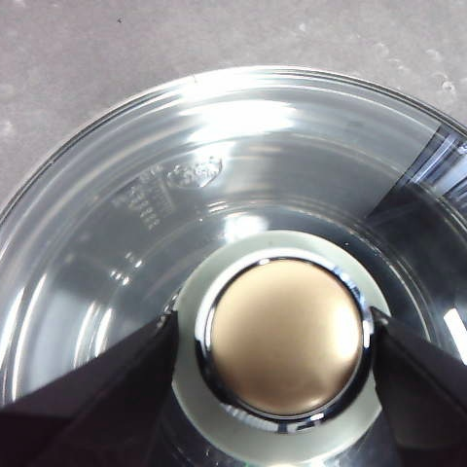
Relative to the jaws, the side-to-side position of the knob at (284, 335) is 0.3 centimetres right.
